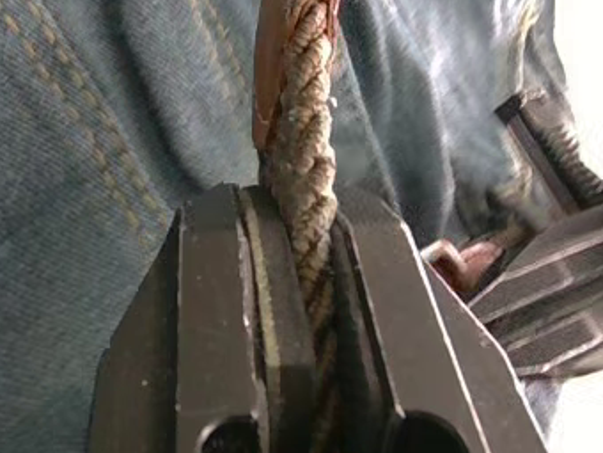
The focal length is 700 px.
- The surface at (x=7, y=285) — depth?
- 103 millimeters
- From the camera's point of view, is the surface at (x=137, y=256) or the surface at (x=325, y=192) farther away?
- the surface at (x=137, y=256)
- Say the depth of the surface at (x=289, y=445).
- 62 millimeters
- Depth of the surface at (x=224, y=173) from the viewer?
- 141 millimeters
